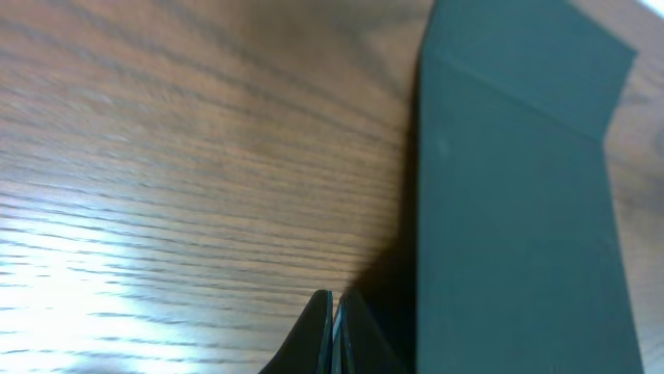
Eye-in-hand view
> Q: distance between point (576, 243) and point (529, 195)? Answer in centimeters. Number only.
5.4
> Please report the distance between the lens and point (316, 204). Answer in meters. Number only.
0.198
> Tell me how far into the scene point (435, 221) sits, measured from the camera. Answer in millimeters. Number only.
177
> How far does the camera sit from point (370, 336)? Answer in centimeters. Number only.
6.6
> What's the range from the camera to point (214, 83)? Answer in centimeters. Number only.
16.4
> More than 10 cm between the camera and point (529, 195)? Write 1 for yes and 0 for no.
1
